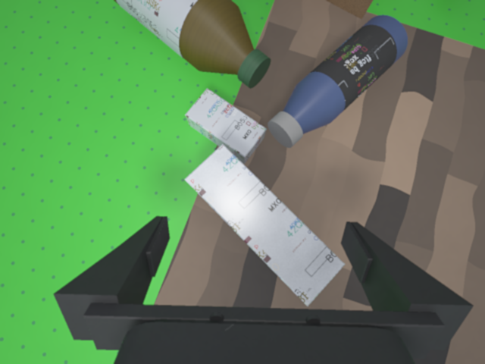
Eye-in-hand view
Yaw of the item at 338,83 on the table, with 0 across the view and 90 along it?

43 degrees

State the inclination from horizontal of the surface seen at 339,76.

3 degrees

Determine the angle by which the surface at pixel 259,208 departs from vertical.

90 degrees

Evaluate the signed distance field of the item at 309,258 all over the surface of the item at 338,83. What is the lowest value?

0.05 m

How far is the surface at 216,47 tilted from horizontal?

50 degrees

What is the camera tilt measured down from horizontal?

79 degrees

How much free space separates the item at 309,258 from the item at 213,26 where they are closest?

0.07 m

